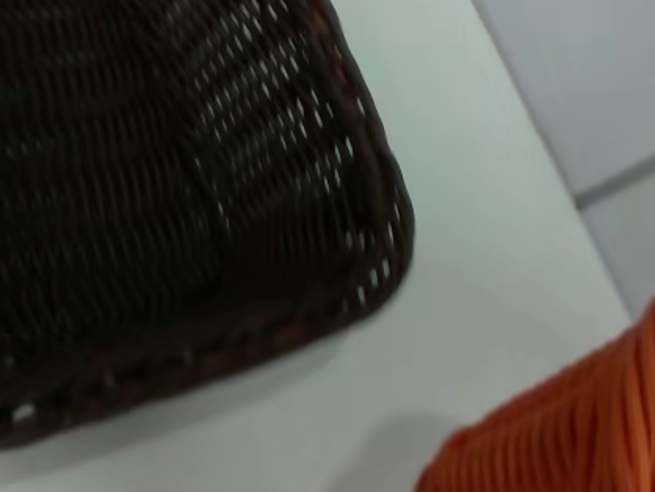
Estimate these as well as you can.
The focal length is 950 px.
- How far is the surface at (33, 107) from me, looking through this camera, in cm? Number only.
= 35
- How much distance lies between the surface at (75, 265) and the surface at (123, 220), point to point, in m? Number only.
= 0.03
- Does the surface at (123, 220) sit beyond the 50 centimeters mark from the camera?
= no
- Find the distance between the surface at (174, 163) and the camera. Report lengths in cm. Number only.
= 38
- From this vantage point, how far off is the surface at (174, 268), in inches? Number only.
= 14
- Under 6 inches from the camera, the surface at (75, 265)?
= no
